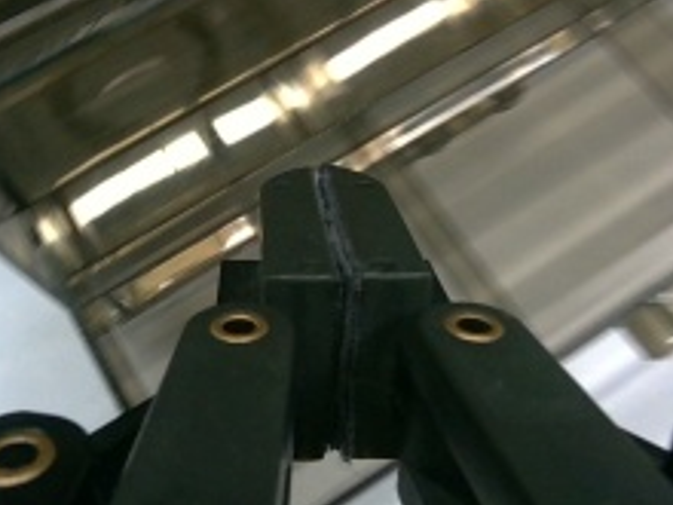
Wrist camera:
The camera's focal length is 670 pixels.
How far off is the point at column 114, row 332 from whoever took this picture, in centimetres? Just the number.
18.3
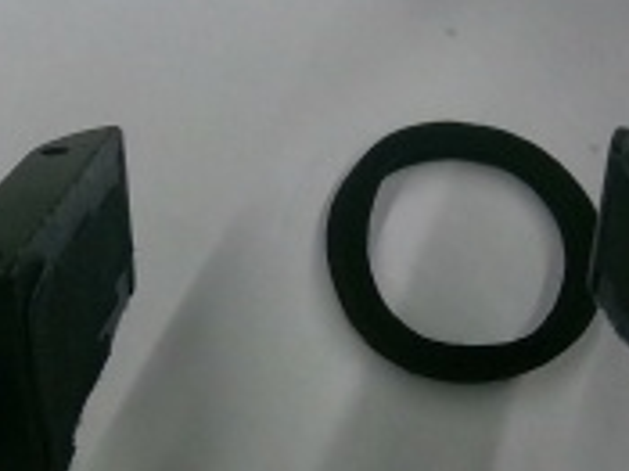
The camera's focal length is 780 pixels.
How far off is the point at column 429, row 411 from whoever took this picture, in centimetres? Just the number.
11.7
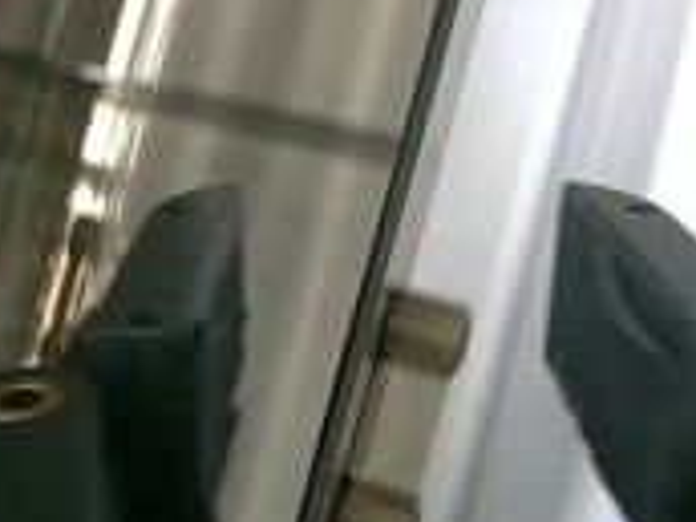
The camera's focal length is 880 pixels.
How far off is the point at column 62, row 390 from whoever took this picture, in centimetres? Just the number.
7.6
